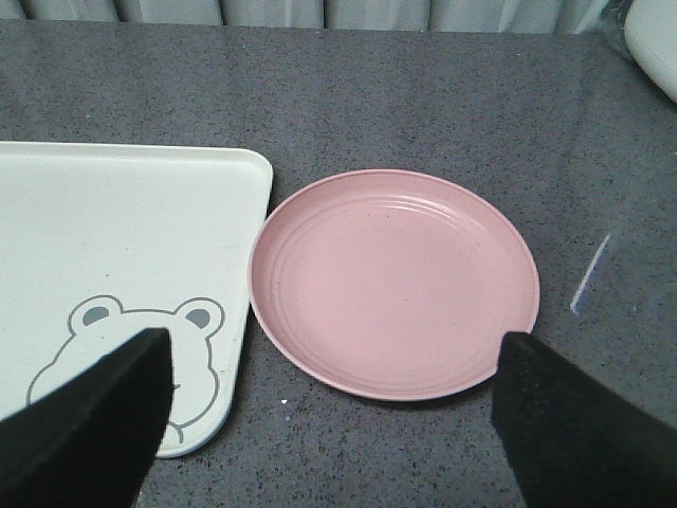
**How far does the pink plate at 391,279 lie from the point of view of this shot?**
0.384m.

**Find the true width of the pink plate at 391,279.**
0.193m.

